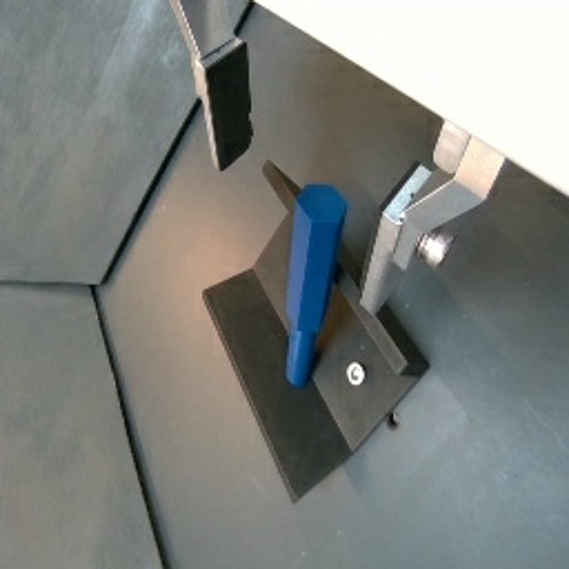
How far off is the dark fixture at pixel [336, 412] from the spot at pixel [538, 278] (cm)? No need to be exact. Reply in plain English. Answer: The spot at pixel [538, 278] and the dark fixture at pixel [336, 412] are 12 centimetres apart.
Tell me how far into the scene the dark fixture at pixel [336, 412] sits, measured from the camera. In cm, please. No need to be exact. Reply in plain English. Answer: From the viewpoint of this photo, the dark fixture at pixel [336, 412] is 21 centimetres away.
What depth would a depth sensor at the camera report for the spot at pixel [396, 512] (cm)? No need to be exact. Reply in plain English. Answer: The distance from the camera to the spot at pixel [396, 512] is 19 centimetres.
